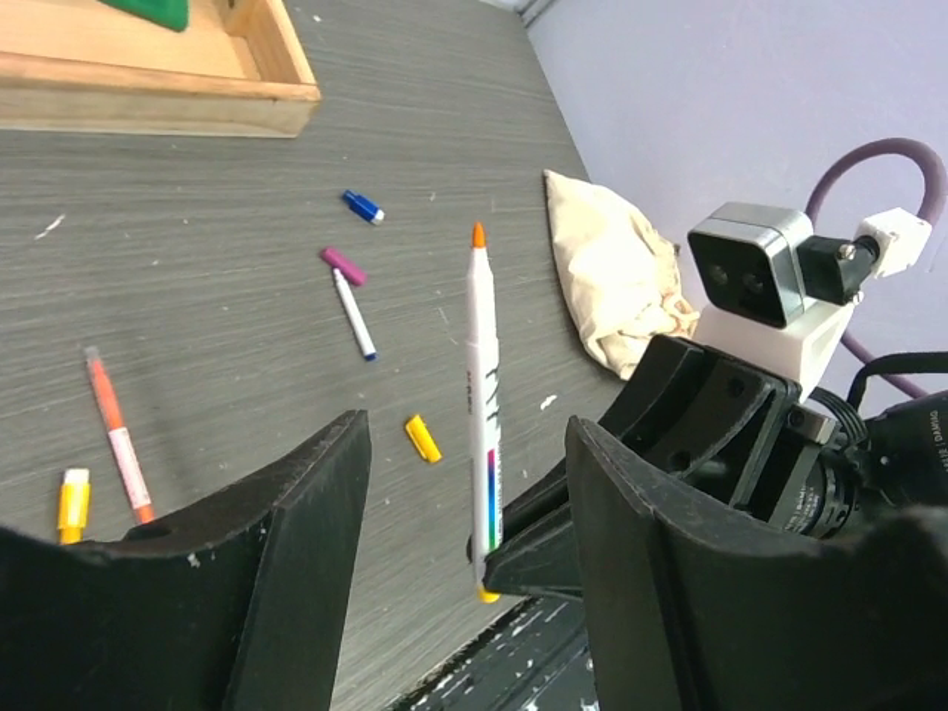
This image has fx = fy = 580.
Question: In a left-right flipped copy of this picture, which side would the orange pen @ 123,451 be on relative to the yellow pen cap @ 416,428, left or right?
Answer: right

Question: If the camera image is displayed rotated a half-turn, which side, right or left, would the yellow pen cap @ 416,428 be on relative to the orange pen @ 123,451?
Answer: left

